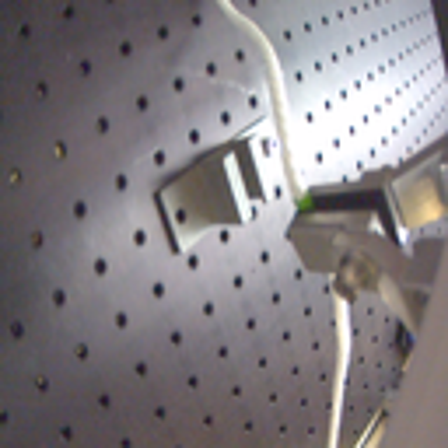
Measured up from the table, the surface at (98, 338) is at 0 inches.
